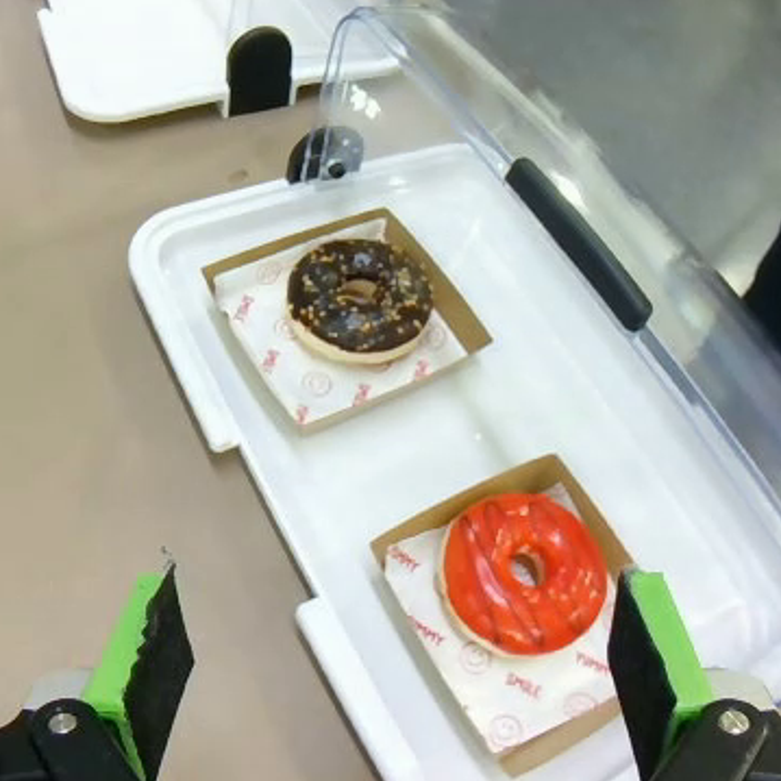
[request] Suppose the red-glazed donut located at [514, 529] and the chocolate donut located at [360, 290] trade spots. Would the red-glazed donut located at [514, 529] then be the one farther left in the image?
[reply] Yes
[request] If someone looked at this image through the back of the sheet, on which side of the red-glazed donut located at [514, 529] would they see the chocolate donut located at [360, 290], left or right?
[reply] Right
